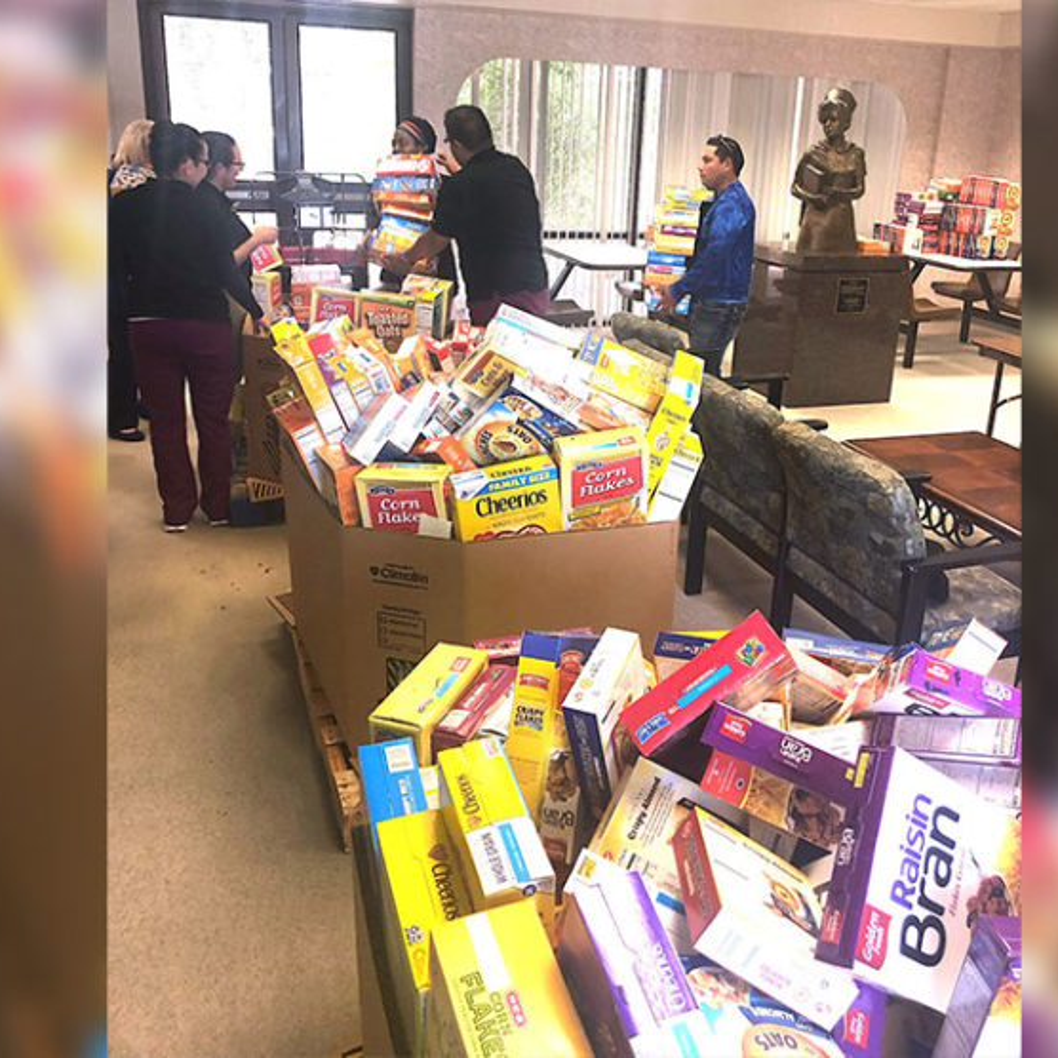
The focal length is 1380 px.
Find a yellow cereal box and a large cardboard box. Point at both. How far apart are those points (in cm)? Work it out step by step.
Yellow cereal box: pixel (491, 824), depth: about 202.9 cm
Large cardboard box: pixel (453, 592), depth: about 317.2 cm
Offset across the image: about 32.5 cm
Depth offset = 317.2 - 202.9 = 114.3 cm
Distance = sqrt(offset across the image^2 + depth offset^2) = sqrt(32.5^2 + 114.3^2) = 118.8 cm
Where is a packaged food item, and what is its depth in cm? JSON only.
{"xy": [914, 878], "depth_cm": 192.9}
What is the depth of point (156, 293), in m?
4.69
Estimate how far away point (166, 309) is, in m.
4.71
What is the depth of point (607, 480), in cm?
323.1
